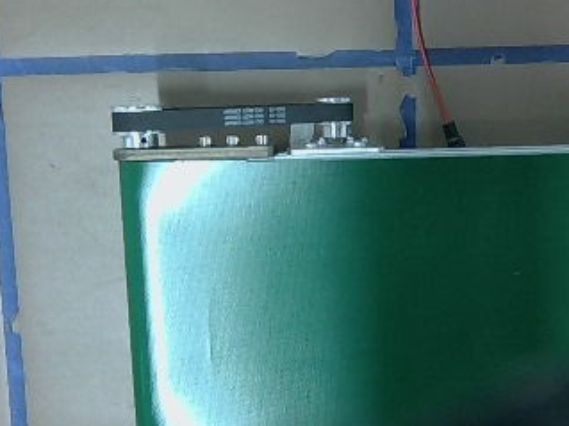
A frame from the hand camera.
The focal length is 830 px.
(1) What distance is the spot at (536, 371) from the camera at?
a) 426 millimeters b) 1921 millimeters c) 704 millimeters d) 1163 millimeters
Solution: a)
(2) What is the distance between the camera and the spot at (527, 91)?
a) 272 millimeters b) 471 millimeters c) 818 millimeters
Solution: b)
(3) Which one's further back, the spot at (24, 407) or the spot at (300, 348)?
a) the spot at (300, 348) b) the spot at (24, 407)
Solution: b)
(4) Measure how far the spot at (509, 127) and the spot at (24, 407) are from each other.
a) 189 millimeters b) 340 millimeters
Solution: b)
(5) What's the depth to the spot at (509, 127)?
a) 476 millimeters b) 971 millimeters
Solution: a)
(6) Is it more than 300 millimeters from the camera to the spot at (323, 125)?
a) No b) Yes
Solution: b)
(7) please estimate depth for the spot at (147, 188)
a) 196 millimeters b) 422 millimeters c) 91 millimeters d) 907 millimeters
Solution: b)
(8) Say how far the spot at (527, 91) is from the spot at (300, 348).
a) 114 millimeters b) 197 millimeters c) 341 millimeters
Solution: b)
